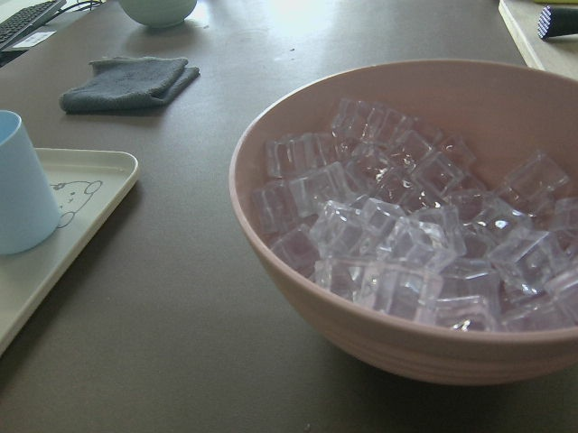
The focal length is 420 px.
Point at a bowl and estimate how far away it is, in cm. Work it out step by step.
Position in the image: (157, 13)
Edges: (126, 13), (189, 13)
Span in the image = 189 - 126 = 63 px
True span ≈ 9.6 cm
Distance from the camera = focal length × true span / span in the image = 420 × 9.6 / 63 = 64.0 cm
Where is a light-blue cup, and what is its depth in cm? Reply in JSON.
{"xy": [29, 207], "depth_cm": 29.8}
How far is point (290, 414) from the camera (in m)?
0.207
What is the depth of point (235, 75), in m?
0.513
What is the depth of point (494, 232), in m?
0.216
